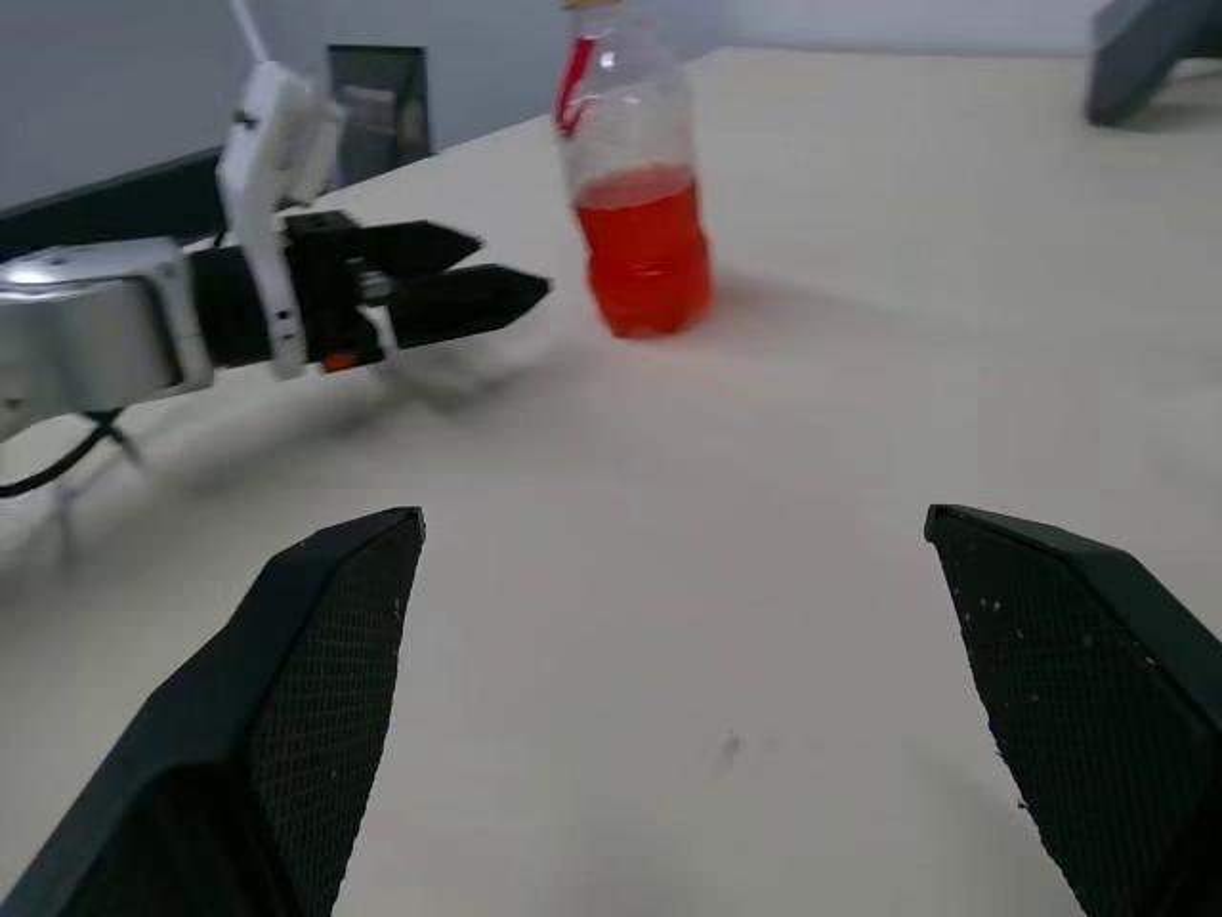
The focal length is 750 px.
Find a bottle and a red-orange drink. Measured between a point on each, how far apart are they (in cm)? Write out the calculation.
Bottle: at (625, 106), depth ≈ 30.6 cm
Red-orange drink: at (638, 214), depth ≈ 32.9 cm
Offset in the image plane ≈ 3.8 cm
Depth offset = 32.9 − 30.6 = 2.3 cm
Distance = √(offset in the image plane² + depth offset²) = √(3.8² + 2.3²) = 4.4 cm
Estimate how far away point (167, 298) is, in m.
0.29
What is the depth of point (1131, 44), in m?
0.42
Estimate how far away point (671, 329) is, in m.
0.36
